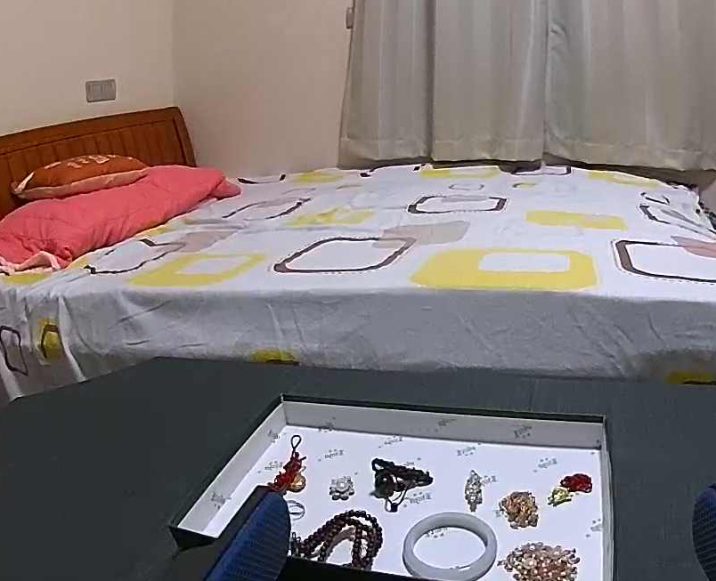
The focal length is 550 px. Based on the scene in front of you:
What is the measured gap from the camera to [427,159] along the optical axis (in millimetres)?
2087

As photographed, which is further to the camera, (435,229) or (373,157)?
(373,157)

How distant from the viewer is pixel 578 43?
170.4 cm

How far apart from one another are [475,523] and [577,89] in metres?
1.79

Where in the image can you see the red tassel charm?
(289, 473)

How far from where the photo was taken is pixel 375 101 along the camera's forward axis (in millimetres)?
2050

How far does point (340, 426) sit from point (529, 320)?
28.0 cm

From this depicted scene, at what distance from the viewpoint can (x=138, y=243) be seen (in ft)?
4.41

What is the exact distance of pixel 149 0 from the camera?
215.9cm

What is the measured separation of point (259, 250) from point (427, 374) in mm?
527

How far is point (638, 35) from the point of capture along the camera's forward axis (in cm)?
160.2

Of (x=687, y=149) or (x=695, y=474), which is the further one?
(x=687, y=149)

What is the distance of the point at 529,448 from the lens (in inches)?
18.72

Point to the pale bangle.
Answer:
(449, 545)

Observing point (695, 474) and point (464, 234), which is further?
point (464, 234)

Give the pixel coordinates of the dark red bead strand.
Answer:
[340,536]

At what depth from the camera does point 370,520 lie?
1.331 ft

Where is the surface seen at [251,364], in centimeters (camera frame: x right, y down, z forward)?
(-15.5, 10.2, 77.8)

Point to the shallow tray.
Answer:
[598, 481]

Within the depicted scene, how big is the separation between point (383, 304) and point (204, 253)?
1.820 ft

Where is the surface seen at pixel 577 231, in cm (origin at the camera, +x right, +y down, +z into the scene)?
(40.8, -11.7, 97.3)
